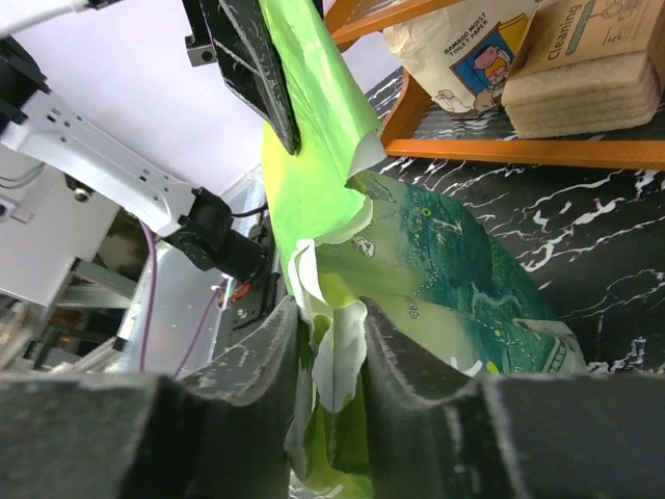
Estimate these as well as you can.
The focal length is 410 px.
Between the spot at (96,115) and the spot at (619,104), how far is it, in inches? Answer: 33.3 in
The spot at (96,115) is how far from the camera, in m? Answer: 0.779 m
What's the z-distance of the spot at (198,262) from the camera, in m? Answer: 0.563 m
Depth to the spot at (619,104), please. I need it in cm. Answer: 28.3 cm
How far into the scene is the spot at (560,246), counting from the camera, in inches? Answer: 12.3 in
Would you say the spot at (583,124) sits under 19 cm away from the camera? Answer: no
